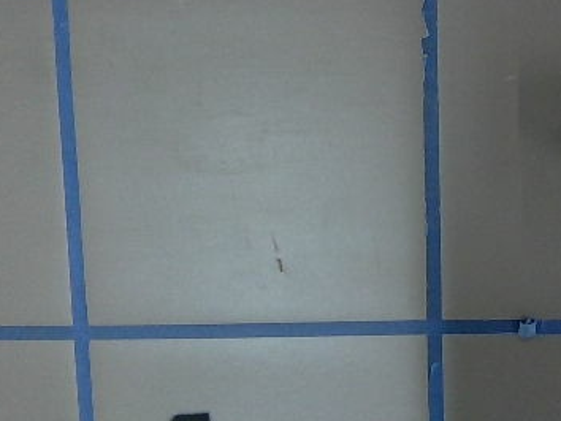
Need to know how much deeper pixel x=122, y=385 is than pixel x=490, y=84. roughly 75mm
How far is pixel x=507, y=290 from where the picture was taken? roughly 477mm
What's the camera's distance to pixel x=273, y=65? roughly 476mm
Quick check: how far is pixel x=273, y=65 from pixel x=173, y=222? roughly 124mm
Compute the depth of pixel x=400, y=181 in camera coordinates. roughly 476mm
